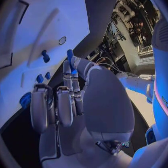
### I'd like the distance from the camera to the blue peg near 45,57.
9.2 cm.

### Which is nearest the camera out of the spot at 41,67 and the spot at 128,85?
The spot at 41,67.

### Need the closer of the spot at 68,46 and the spot at 44,54 to the camera.
The spot at 44,54.

